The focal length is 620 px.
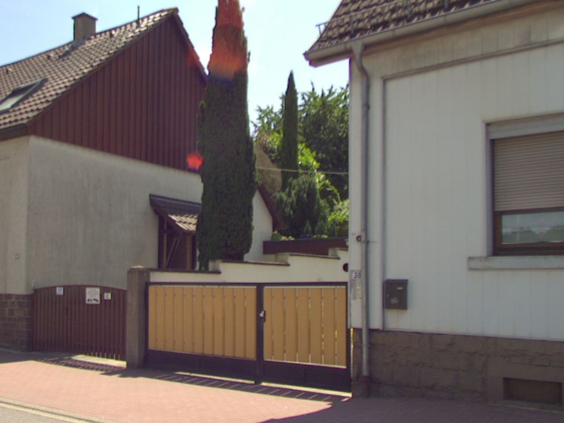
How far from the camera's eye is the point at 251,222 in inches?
524

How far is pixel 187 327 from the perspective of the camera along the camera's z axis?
10043 mm

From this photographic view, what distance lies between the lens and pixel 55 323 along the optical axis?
11779 millimetres

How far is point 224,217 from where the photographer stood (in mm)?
13131

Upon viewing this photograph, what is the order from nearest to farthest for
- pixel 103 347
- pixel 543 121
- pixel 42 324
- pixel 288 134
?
1. pixel 543 121
2. pixel 103 347
3. pixel 42 324
4. pixel 288 134

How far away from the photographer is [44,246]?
498 inches

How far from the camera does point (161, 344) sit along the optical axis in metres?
10.3

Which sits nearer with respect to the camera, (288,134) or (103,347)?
(103,347)

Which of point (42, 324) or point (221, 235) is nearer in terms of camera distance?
point (42, 324)

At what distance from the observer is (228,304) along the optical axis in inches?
383

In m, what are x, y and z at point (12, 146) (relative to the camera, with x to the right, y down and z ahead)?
(-5.80, -1.42, 12.73)

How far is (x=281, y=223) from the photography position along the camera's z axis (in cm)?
2111

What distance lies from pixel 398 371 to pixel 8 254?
855cm

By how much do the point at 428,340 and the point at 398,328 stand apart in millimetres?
390

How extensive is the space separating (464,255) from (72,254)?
8.65 metres

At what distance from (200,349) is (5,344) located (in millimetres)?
5246

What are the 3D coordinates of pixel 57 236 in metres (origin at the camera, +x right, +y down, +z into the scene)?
(-4.91, 0.50, 12.98)

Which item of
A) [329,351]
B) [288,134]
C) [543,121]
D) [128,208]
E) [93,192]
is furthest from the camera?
[288,134]

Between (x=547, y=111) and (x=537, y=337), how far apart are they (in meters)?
2.43

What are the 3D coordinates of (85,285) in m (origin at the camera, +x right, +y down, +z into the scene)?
(-4.49, 1.63, 13.57)

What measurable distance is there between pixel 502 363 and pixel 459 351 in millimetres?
467

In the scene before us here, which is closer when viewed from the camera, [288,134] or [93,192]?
[93,192]

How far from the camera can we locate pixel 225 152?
43.6 feet
